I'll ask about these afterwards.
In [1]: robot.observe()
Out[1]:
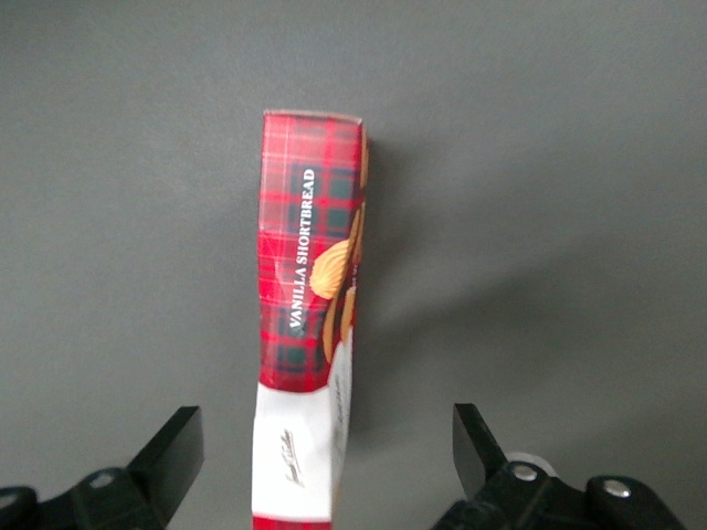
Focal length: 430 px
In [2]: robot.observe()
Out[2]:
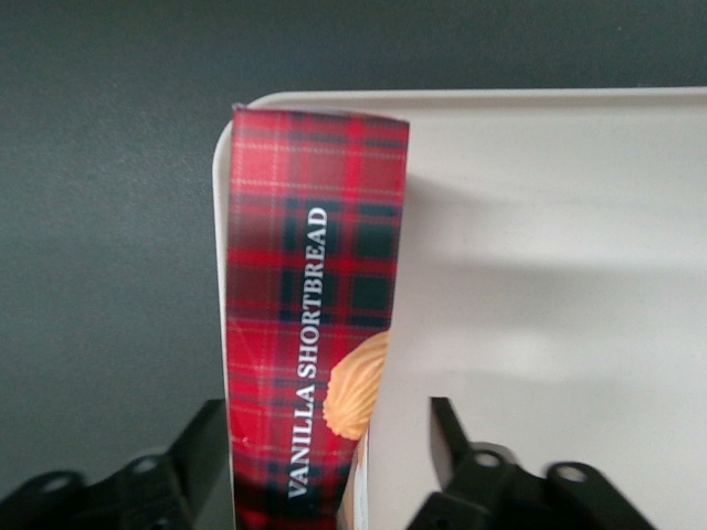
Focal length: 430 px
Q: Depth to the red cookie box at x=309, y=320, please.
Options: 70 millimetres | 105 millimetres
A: 105 millimetres
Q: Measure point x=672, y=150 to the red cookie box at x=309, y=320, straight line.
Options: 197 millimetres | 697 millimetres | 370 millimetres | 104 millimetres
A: 197 millimetres
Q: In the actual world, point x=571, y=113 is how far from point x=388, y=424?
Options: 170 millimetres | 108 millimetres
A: 170 millimetres
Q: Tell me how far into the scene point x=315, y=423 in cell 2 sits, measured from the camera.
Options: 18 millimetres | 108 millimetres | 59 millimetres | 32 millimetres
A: 108 millimetres
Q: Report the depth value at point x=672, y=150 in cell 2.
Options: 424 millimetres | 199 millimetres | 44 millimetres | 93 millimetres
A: 199 millimetres
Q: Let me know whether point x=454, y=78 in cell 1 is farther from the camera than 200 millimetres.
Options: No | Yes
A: Yes
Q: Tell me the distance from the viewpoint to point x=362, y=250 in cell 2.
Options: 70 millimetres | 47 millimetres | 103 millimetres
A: 103 millimetres
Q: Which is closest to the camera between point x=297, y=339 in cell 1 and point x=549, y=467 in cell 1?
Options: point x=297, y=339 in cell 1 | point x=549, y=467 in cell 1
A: point x=297, y=339 in cell 1
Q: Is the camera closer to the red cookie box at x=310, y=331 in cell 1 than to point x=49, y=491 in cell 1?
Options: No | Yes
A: Yes
